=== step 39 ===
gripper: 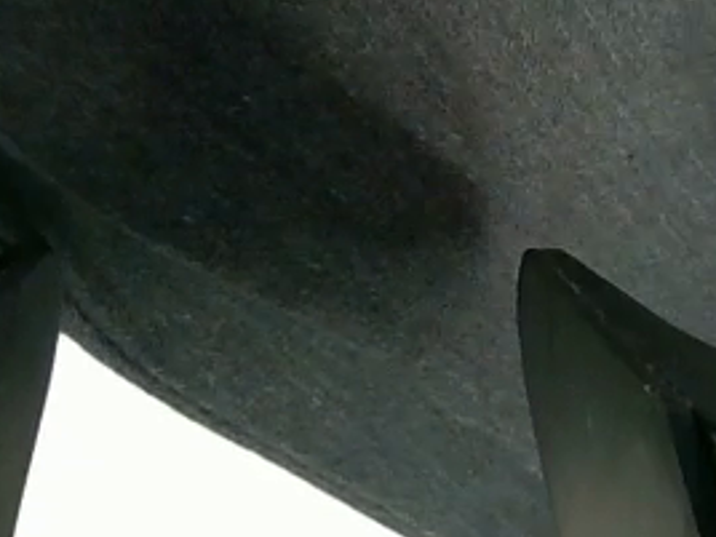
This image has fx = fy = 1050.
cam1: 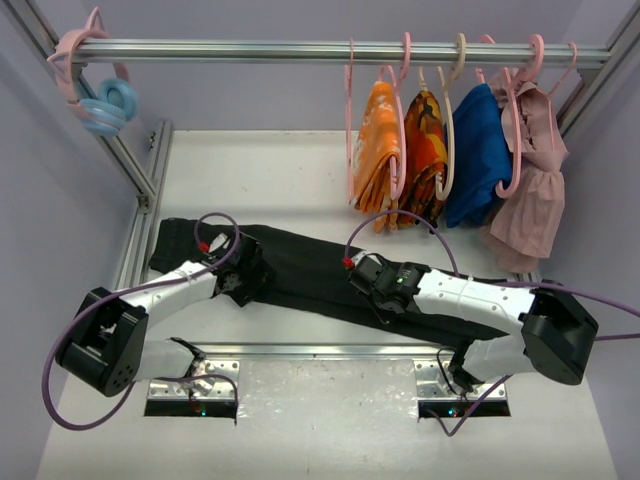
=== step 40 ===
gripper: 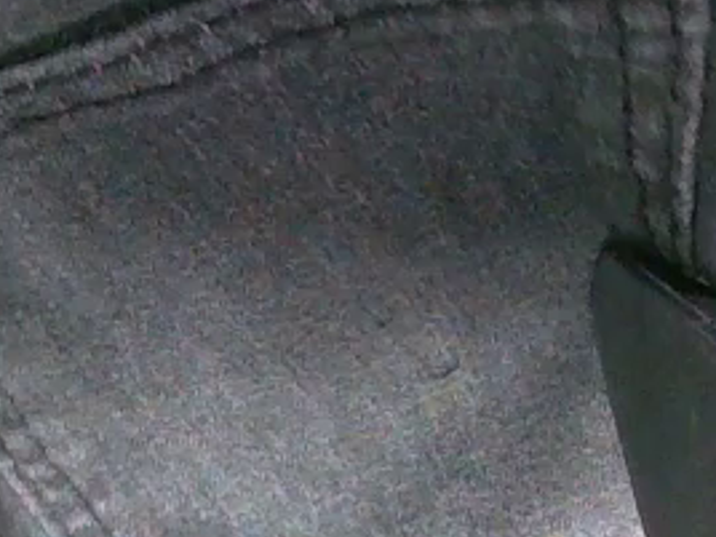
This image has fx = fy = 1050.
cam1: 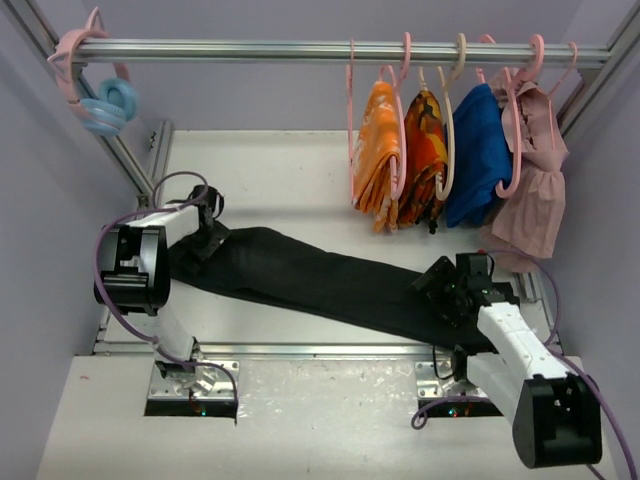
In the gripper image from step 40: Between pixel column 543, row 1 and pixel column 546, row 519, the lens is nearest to pixel column 543, row 1.
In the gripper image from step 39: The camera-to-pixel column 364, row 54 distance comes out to six inches.
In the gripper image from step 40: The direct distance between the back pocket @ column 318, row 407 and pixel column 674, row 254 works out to two inches.
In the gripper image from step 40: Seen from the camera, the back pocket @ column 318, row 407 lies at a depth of six inches.
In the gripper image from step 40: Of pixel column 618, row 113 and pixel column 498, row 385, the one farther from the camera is pixel column 498, row 385.
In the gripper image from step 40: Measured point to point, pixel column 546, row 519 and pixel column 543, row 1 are three inches apart.
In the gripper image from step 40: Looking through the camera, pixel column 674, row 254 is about five inches away.
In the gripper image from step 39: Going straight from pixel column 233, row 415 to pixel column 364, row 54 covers three inches.
